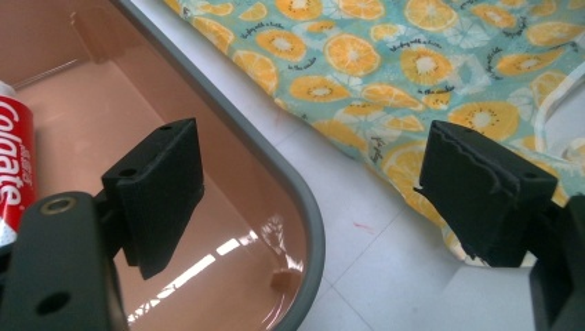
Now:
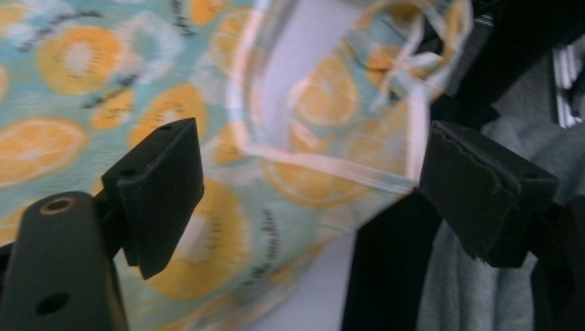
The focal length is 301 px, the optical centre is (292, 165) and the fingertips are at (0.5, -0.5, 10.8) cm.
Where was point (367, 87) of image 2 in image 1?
out of view
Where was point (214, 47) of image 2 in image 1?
[534, 87]
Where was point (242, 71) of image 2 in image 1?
[546, 109]
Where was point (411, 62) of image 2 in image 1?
out of view
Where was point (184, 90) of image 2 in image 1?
[498, 105]
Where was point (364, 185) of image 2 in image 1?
out of view
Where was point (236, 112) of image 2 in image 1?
[539, 131]
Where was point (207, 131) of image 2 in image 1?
[514, 134]
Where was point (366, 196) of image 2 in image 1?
out of view
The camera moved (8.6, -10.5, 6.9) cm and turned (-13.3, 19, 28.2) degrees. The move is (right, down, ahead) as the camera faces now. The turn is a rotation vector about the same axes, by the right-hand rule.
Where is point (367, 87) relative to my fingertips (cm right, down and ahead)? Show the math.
In image 1: out of view, so can't triangulate
Depth by eye ≈ 18.6 cm
Right of the camera = (x - centre x) * depth / focal length = (367 - 292) * 18.6 / 301 = 4.6 cm
Down from the camera = (y - centre y) * depth / focal length = (87 - 165) * 18.6 / 301 = -4.8 cm
From the fingertips = (right, down, depth) - fingertips = (4.6, -4.8, 18.6) - (0.5, -0.5, 10.8) = (4.1, -4.3, 7.8) cm
Is that point where the fingertips would close? no
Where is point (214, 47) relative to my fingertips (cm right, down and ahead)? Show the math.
In image 1: (534, 87)
Lens distortion: small
With the camera's turn undone = (534, 87) rotated by (13.3, -19, -28.2) degrees = (347, -53)
Shift in x = 347 - 214 = 133 px
Pixels from centre = 347 - 292 = 55 px
Depth = (focal length * move right - pixels from centre * move ahead) / shift = (301 * 8.6 - 55 * 6.9) / 133 = (2588.6 - 379.5) / 133 = 2209.1 / 133 = 16.6 cm
Right of the camera = (x - centre x) * depth / focal length = (214 - 292) * 16.6 / 301 = -4.3 cm
Down from the camera = (y - centre y) * depth / focal length = (47 - 165) * 16.6 / 301 = -6.5 cm
From the fingertips = (right, down, depth) - fingertips = (-4.3, -6.5, 16.6) - (0.5, -0.5, 10.8) = (-4.8, -6.0, 5.8) cm
Is that point where the fingertips would close? no
